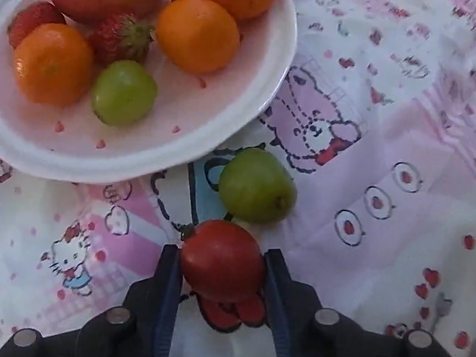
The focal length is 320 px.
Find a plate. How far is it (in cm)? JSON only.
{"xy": [49, 143], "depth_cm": 14.0}
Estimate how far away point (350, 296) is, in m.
0.131
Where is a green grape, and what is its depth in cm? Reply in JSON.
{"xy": [123, 94], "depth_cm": 13.8}
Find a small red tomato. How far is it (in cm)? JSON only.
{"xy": [223, 263], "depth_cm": 10.8}
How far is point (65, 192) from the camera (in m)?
0.144
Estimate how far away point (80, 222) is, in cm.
13.5
